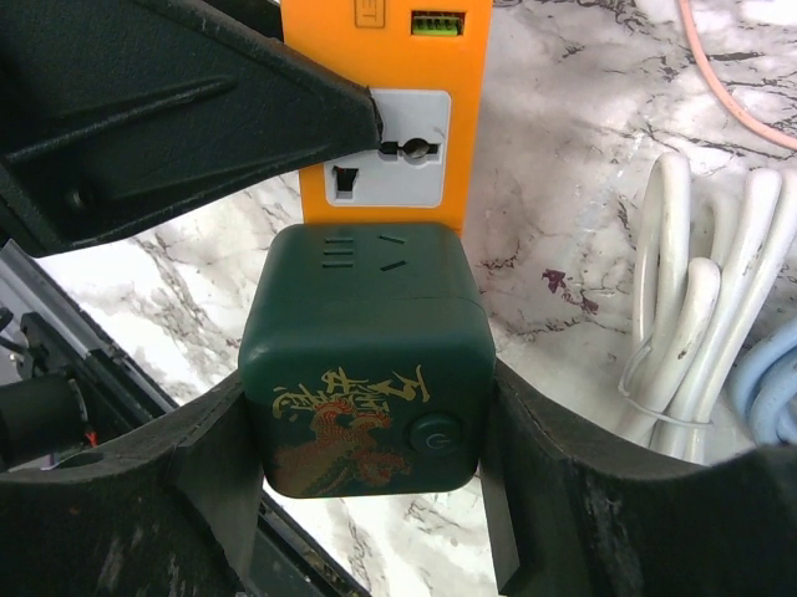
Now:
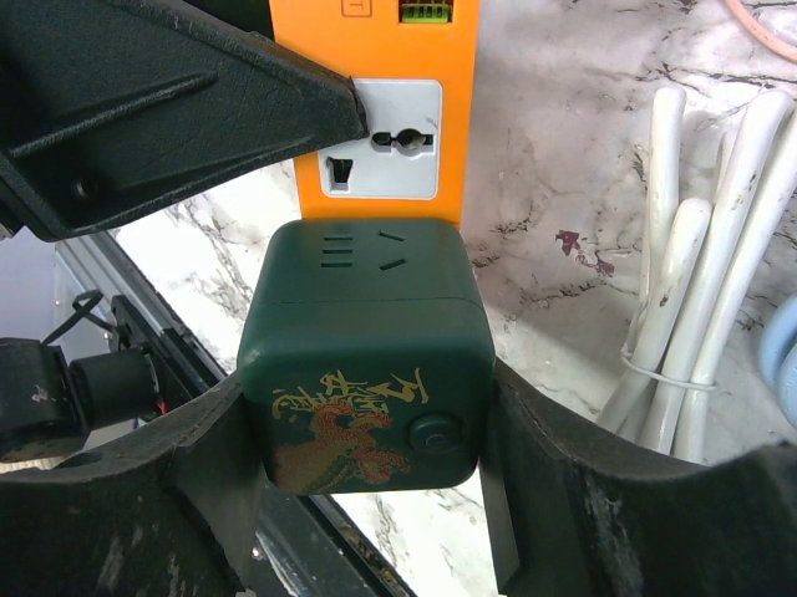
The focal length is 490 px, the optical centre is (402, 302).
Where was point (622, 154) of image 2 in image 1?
[607, 203]
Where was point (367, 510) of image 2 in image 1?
[339, 536]
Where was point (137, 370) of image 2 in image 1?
[61, 397]
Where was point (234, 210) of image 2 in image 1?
[184, 229]
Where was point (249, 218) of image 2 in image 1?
[203, 237]
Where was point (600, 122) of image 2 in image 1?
[587, 171]
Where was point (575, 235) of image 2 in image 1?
[562, 274]
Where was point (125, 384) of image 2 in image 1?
[48, 415]
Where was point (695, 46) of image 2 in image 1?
[676, 112]
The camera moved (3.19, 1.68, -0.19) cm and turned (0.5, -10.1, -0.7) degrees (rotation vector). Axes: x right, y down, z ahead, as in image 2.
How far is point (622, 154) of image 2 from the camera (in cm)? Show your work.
Match in image 1: (607, 203)
Lens distortion: small
Without the rotation = (607, 203) rotated by (-0.5, 10.1, 0.7) degrees = (719, 201)
Shift in x = 719 - 622 = 97 px
Pixels from centre = 719 - 402 = 317 px
Depth = (focal length * move right - pixels from centre * move ahead) / shift = (490 * 3.19 - 317 * (-0.19)) / 97 = (1563.1 - (-60.23)) / 97 = 1623.33 / 97 = 16.7 cm
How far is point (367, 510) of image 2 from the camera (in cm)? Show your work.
Match in image 1: (339, 536)
Lens distortion: small
Without the rotation = (339, 536) rotated by (-0.5, 10.1, 0.7) degrees = (423, 539)
Shift in x = 423 - 367 = 56 px
Pixels from centre = 423 - 402 = 21 px
Depth = (focal length * move right - pixels from centre * move ahead) / shift = (490 * 3.19 - 21 * (-0.19)) / 56 = (1563.1 - (-3.99)) / 56 = 1567.09 / 56 = 28.0 cm
